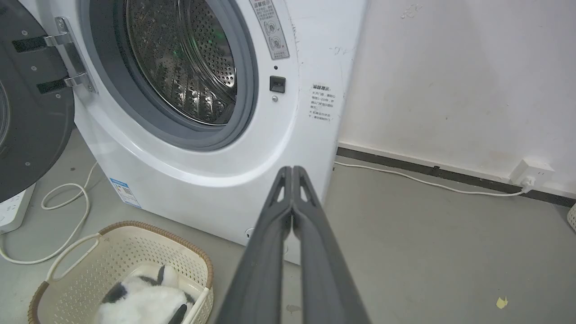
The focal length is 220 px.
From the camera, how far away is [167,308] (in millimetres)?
403

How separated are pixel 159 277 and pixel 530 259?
1.033 meters

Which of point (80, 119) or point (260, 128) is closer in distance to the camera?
point (260, 128)

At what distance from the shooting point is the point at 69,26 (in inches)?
14.58

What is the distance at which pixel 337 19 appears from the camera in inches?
9.00

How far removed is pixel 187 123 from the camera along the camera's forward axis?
20.28 inches

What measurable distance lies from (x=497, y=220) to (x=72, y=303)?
1193mm

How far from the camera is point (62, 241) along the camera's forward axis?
611 millimetres

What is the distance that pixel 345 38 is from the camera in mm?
237

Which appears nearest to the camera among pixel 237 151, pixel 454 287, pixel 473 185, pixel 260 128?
pixel 260 128

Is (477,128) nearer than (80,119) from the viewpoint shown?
No

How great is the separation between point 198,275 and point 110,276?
0.706ft

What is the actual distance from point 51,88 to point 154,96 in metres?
0.175

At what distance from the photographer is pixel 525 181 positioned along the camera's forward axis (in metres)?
0.740

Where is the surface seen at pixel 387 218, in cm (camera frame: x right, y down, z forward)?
(33.1, 19.5, 72.2)

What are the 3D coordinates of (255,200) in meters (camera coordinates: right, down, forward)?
(-0.065, 0.086, 0.455)

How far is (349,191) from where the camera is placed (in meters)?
0.809

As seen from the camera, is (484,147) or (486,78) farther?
(484,147)

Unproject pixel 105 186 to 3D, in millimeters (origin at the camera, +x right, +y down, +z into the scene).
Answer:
(-652, 99, 780)

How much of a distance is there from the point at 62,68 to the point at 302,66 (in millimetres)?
458

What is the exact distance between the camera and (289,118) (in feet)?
1.095

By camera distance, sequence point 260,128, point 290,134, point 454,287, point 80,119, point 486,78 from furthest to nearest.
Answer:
point 486,78, point 454,287, point 80,119, point 260,128, point 290,134

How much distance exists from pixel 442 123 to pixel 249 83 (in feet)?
2.407
